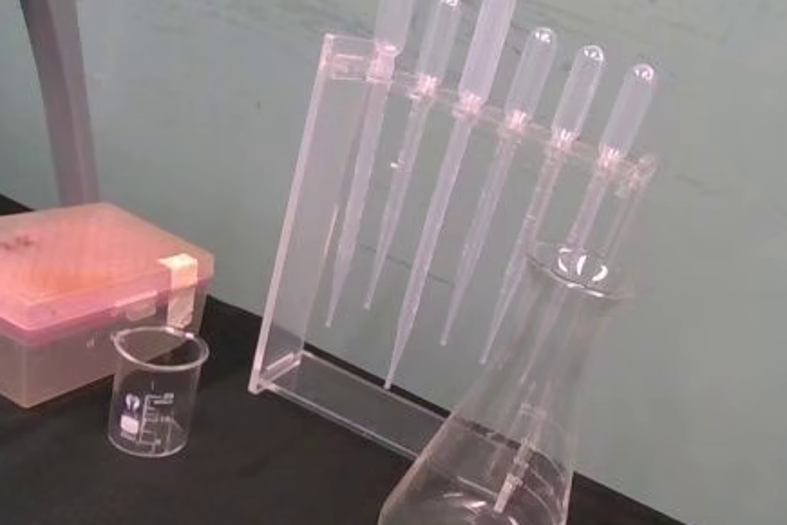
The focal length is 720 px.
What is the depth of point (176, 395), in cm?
31.6
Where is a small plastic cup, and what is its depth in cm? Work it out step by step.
Location: (161, 359)
Opposite edges: (154, 457), (161, 327)
Size in the image = √((161 − 154)² + (457 − 327)²) = 130 px
Physical size ≈ 6.0 cm
Distance from the camera = focal length × physical size / size in the image = 720 × 6.0 / 130 = 33.2 cm
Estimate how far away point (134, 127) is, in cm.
75.8
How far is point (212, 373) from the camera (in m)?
0.396
